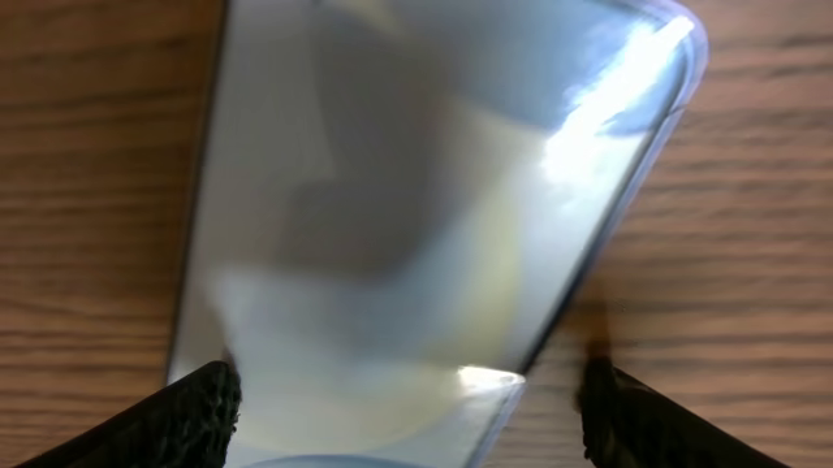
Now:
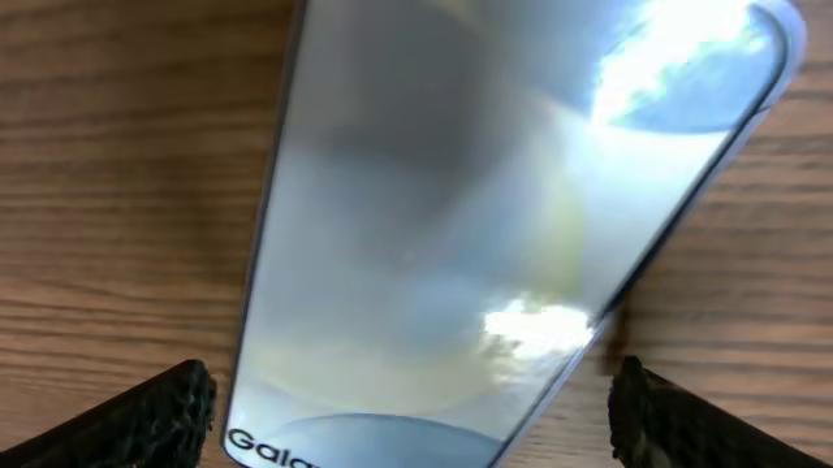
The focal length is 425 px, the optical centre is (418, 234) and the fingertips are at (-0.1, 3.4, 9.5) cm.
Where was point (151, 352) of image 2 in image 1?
[116, 383]
